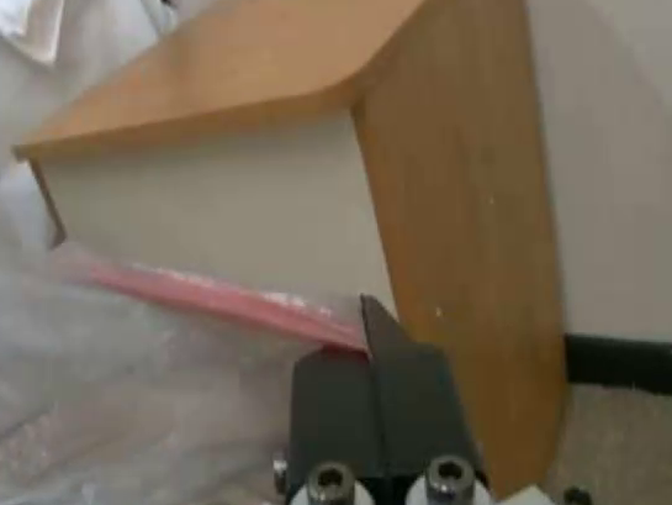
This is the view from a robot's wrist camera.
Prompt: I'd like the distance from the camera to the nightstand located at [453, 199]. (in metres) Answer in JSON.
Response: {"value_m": 0.488}

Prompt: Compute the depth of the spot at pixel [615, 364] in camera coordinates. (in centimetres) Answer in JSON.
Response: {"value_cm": 75.3}

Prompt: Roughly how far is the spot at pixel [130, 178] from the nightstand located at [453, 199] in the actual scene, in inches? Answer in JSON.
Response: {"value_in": 10.7}

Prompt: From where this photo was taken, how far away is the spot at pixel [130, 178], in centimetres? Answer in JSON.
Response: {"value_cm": 50.9}

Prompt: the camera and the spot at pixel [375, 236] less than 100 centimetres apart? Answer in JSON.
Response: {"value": true}

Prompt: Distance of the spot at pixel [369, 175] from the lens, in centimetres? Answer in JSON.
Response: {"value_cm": 39.7}

